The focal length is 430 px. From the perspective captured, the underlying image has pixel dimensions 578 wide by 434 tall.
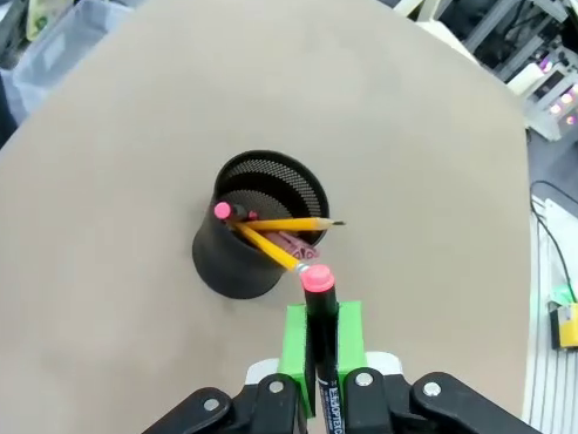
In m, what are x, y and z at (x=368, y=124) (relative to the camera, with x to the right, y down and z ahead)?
(0.095, -0.112, 0.500)

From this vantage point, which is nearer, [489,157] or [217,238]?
[217,238]

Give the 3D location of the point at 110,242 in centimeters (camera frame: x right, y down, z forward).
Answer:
(-14.9, 2.1, 33.5)

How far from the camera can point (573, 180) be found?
7.397ft

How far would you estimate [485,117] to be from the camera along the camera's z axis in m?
0.608

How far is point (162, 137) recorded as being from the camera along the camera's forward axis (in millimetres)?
396

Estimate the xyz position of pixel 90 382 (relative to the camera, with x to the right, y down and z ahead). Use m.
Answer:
(-0.151, 0.124, 0.281)

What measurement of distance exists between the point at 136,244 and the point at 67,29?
150.0 cm

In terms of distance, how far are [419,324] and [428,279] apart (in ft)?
0.172

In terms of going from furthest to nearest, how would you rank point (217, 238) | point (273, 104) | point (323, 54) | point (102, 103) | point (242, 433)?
point (323, 54) > point (273, 104) > point (102, 103) > point (217, 238) > point (242, 433)

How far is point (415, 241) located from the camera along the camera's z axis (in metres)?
0.445

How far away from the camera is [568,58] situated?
189.0 cm

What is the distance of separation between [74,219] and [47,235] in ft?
0.089

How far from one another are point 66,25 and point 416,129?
1.484 m

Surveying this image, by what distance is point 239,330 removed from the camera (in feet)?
1.116

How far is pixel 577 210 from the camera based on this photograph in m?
2.131

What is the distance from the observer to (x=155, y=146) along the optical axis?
15.32 inches

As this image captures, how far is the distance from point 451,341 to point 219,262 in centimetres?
25.7

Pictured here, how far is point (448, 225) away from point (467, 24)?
2.225 metres

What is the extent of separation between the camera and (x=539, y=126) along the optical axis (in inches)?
87.04

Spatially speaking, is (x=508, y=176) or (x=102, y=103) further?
(x=508, y=176)

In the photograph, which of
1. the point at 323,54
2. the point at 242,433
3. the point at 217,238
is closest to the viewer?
the point at 242,433

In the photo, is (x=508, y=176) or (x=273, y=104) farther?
(x=508, y=176)
